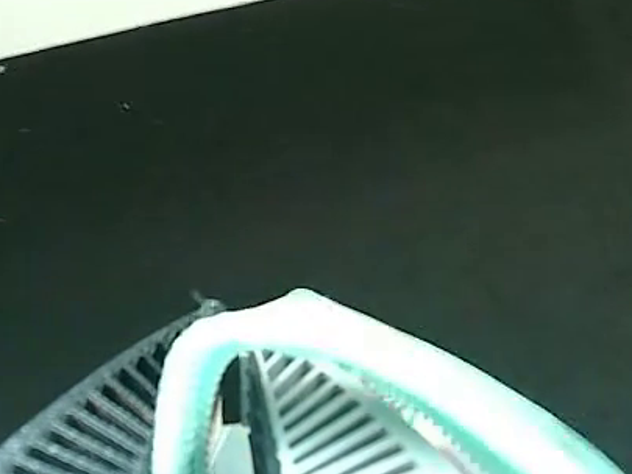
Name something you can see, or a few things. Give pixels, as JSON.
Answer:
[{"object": "pouch", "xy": [415, 373]}]

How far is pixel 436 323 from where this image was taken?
0.825ft

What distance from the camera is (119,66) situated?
11.28 inches

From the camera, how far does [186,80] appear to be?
284 mm

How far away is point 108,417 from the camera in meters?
0.10

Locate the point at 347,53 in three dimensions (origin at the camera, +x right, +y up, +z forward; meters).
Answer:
(0.013, 0.075, 0.287)

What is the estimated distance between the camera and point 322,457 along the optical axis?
0.09 m

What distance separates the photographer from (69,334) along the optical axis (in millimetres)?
253

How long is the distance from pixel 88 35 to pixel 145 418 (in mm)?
229

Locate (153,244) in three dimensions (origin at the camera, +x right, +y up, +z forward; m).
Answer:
(-0.061, -0.003, 0.263)

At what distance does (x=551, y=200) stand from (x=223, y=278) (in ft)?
0.41

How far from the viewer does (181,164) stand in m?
0.27

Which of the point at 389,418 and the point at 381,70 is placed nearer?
the point at 389,418

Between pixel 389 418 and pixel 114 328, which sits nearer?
pixel 389 418

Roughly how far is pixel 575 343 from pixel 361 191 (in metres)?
0.09

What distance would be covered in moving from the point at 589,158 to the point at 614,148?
1.0 cm

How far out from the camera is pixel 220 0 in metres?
0.29
